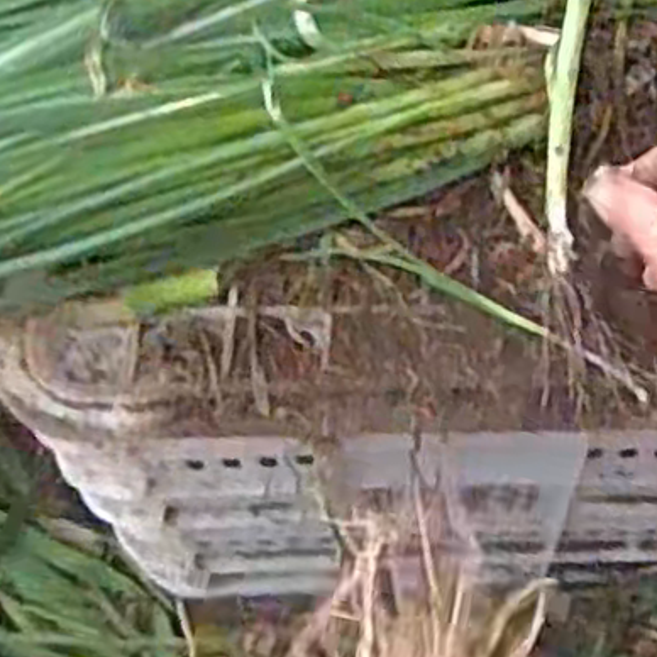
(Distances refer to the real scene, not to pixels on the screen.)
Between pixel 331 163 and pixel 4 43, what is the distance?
0.19m

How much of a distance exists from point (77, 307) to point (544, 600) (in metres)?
0.37

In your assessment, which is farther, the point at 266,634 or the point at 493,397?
the point at 266,634

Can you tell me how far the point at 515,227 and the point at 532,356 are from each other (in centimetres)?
6.9

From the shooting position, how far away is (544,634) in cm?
72.9

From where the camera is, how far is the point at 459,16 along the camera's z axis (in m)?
0.53

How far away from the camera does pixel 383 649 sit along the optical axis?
2.446 feet

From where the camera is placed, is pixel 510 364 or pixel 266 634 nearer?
pixel 510 364

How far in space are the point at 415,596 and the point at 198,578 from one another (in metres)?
0.14

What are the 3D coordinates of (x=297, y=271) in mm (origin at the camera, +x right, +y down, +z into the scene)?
(-14, -27, 534)

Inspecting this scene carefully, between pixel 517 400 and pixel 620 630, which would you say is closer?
pixel 517 400

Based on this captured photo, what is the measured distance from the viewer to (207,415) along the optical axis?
20.27 inches

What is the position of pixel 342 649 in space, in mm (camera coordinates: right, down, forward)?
(12, 206, 753)

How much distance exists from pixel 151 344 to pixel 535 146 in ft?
0.67

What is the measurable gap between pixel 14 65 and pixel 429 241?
0.23 meters

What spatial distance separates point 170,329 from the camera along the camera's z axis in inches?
20.91

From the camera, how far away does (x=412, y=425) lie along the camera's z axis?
505 millimetres

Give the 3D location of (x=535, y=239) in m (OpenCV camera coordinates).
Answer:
(0.099, -0.042, 0.522)

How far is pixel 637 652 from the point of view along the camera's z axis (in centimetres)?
71.3

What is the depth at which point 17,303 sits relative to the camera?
0.54 meters

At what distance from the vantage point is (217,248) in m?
0.54
